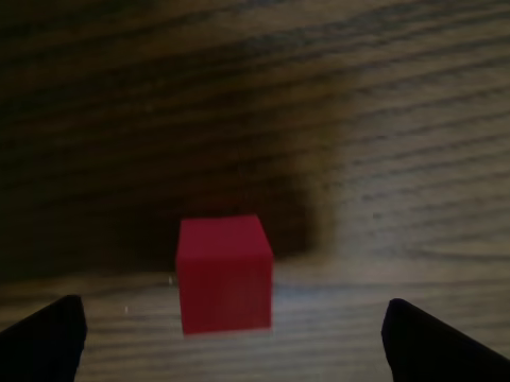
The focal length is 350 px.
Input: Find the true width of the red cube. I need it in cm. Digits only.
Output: 2.5
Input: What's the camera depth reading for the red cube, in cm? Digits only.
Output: 9.2
